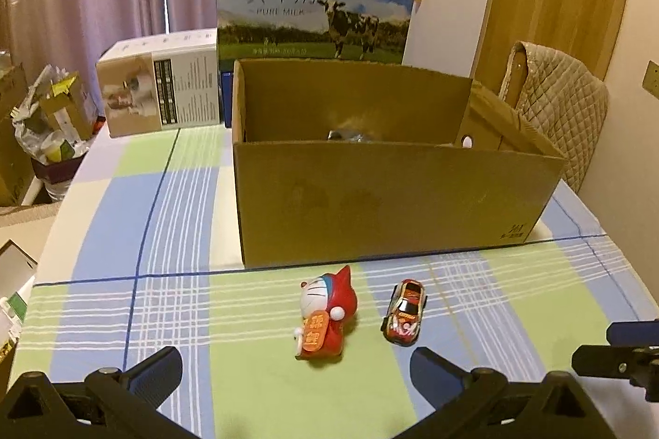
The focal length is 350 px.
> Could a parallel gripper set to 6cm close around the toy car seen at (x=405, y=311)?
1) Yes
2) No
1) Yes
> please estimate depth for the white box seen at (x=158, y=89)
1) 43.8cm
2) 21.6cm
1) 43.8cm
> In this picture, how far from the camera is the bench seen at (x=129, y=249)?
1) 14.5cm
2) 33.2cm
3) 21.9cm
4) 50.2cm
2) 33.2cm
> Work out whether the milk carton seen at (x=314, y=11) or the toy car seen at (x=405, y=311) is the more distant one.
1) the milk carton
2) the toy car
1) the milk carton
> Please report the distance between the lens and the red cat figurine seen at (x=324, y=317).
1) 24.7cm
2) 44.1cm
1) 24.7cm
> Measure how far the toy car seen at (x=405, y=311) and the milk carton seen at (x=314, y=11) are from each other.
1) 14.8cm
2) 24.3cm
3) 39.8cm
3) 39.8cm
